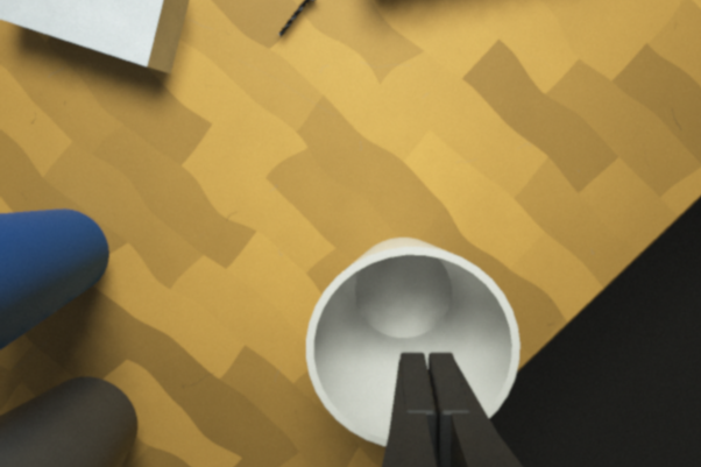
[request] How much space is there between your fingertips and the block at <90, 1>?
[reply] 223 mm
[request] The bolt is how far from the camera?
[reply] 236 mm
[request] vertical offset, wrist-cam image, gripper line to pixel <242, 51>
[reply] 101 mm up
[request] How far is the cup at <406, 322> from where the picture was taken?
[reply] 258 mm
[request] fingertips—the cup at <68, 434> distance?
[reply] 199 mm
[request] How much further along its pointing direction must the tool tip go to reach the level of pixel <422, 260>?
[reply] 140 mm
